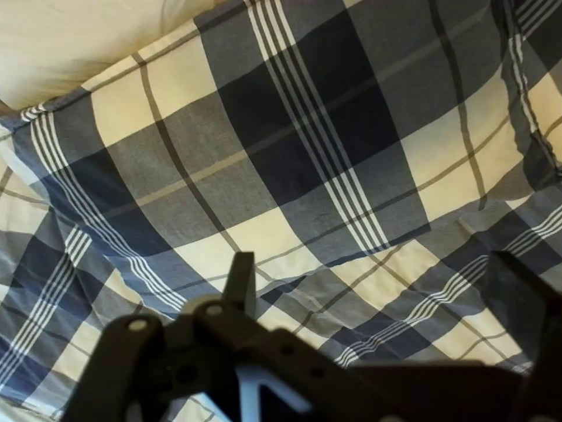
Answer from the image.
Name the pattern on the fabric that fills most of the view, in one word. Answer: Plaid
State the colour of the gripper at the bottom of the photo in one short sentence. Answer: The gripper is black.
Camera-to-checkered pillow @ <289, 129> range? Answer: 50.3 centimetres
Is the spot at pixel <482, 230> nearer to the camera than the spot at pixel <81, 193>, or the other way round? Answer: The spot at pixel <81, 193>
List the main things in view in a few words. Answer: Patterned pillow, matching bedding, plain cream fabric, gripper
